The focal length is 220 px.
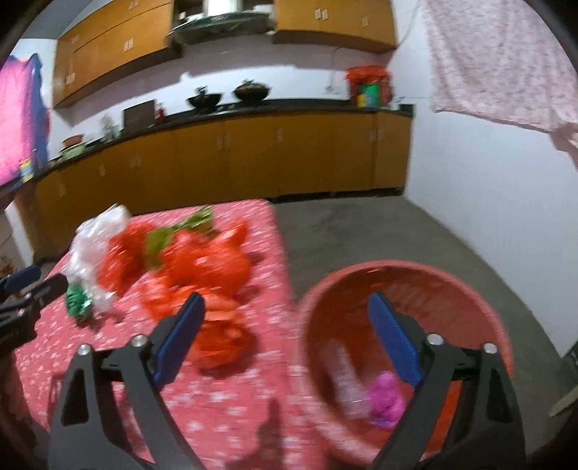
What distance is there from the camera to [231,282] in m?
0.24

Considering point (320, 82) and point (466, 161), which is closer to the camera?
point (466, 161)

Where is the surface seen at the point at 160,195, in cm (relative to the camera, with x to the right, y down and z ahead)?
(-104.9, -33.8, 160.6)

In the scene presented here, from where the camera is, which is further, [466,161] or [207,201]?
[207,201]

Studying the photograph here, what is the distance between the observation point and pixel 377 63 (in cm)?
166.5

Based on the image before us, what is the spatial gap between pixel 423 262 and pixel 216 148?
1.56m

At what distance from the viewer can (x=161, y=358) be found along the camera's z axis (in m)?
0.06

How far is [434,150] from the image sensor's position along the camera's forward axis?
1330mm

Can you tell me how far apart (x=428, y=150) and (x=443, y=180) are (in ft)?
0.96

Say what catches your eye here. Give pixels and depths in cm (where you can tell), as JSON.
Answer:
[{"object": "clear scrap", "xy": [343, 372]}, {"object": "red basket", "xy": [470, 289], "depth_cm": 23.4}, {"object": "pink bag", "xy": [387, 397]}]

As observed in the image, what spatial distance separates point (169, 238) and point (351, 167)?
166.6 cm

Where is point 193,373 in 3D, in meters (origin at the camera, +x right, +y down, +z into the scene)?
(-0.091, 0.132, 0.170)

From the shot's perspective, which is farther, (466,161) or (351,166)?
(351,166)

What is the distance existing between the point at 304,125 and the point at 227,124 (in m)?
0.57

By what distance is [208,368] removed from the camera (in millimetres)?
176

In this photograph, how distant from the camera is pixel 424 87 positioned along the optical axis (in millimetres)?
1217

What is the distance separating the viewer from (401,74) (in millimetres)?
1427

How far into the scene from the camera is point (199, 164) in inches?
60.56
